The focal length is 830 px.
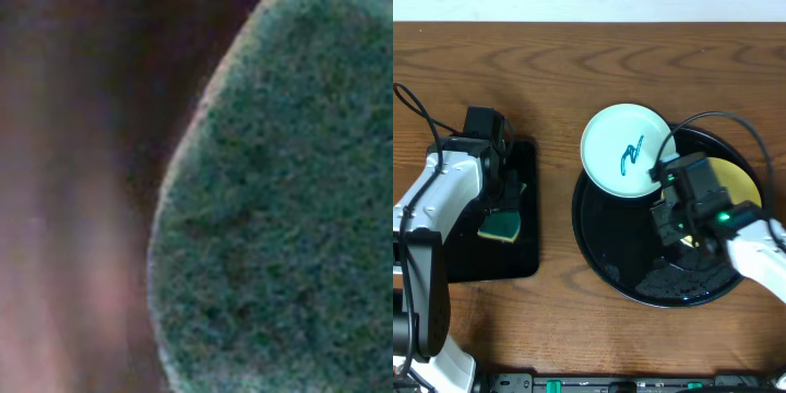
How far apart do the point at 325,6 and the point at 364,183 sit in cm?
1.9

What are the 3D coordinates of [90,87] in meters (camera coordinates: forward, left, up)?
(0.108, 0.013, 0.014)

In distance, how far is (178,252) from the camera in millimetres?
95

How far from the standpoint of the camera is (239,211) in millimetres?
91

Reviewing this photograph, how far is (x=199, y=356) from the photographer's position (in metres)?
0.10

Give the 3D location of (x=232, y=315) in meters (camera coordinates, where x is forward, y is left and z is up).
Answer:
(0.096, -0.004, -0.014)

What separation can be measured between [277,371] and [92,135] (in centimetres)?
3.8

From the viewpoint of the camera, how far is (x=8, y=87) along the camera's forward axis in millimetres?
110

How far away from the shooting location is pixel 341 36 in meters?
0.08

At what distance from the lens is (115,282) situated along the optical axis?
116 mm

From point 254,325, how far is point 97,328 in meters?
0.03

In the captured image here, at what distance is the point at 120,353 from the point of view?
0.394ft

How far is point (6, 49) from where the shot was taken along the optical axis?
0.11 m

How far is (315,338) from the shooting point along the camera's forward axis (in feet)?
0.31

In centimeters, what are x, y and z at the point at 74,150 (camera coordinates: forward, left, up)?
(11.1, 1.5, 0.6)
